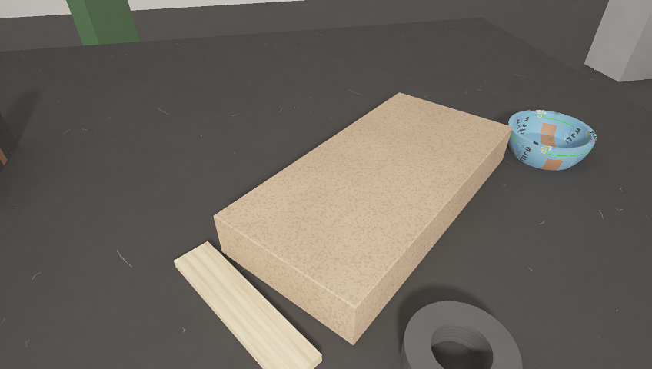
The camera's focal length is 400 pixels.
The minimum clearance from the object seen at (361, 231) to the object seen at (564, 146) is 0.7cm.
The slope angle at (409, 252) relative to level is 89 deg.
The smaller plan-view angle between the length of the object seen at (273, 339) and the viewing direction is 43 deg.
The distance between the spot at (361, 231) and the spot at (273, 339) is 8.4cm.
